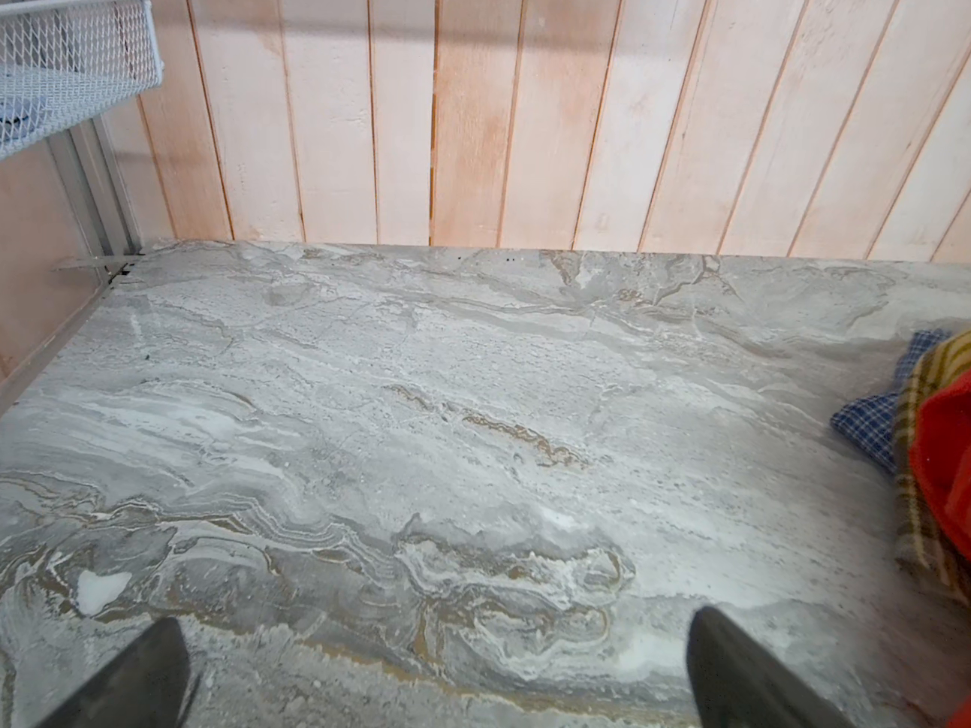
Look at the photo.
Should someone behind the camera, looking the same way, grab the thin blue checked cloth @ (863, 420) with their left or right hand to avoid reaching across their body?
Right.
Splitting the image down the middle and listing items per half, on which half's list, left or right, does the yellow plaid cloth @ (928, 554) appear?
Right.
